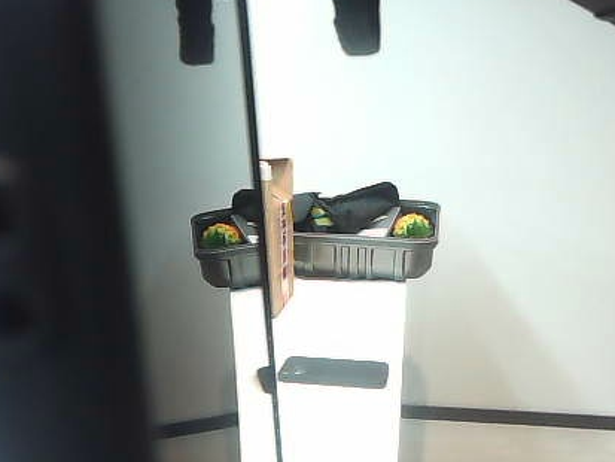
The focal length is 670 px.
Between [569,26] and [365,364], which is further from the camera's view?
[569,26]

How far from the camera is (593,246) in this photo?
2.124 metres

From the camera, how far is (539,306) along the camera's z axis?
2.206 meters

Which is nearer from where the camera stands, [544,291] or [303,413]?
[303,413]

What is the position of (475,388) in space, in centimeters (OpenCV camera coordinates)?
(58.4, 54.5, 232.3)

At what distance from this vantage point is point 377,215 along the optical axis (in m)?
1.851

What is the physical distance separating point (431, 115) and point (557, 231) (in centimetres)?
54.2

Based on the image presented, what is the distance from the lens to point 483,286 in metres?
2.215

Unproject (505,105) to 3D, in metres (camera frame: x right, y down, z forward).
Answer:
(0.588, -0.373, 2.034)

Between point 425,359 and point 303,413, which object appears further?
point 425,359

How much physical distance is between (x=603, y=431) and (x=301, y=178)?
1366 mm

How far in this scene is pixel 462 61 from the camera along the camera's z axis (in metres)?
2.018

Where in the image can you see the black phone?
[43, 279]

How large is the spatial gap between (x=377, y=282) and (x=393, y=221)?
277mm

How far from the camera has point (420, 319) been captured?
2279 millimetres

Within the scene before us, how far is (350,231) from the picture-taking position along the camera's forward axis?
5.509ft

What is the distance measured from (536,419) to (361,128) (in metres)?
1.176

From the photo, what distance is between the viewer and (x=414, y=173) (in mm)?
2133
